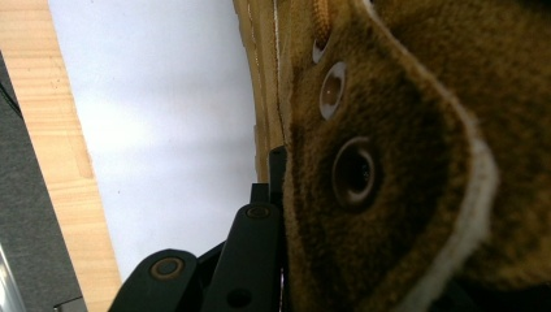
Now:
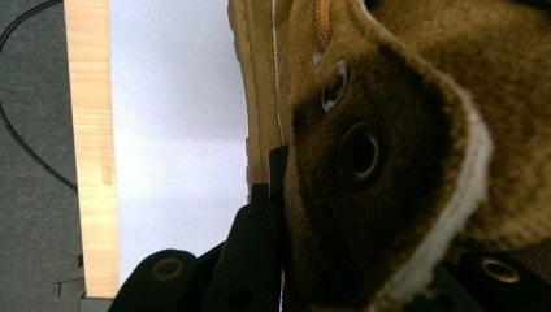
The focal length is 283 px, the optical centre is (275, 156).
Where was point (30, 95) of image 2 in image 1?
hidden
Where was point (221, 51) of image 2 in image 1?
out of view
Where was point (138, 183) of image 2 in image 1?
[128, 174]
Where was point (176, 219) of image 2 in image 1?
[193, 221]
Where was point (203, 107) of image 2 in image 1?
[213, 37]
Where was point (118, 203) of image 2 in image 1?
[105, 205]
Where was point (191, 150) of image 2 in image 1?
[203, 114]
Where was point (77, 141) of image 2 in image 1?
[26, 115]
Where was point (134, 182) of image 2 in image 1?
[122, 173]
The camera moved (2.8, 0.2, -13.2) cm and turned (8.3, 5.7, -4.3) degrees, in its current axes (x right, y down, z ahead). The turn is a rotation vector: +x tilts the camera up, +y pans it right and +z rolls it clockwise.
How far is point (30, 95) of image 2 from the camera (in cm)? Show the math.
In image 1: hidden, so can't triangulate
Depth ≈ 82.6 cm
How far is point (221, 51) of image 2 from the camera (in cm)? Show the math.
In image 1: out of view, so can't triangulate
Depth ≈ 31.1 cm
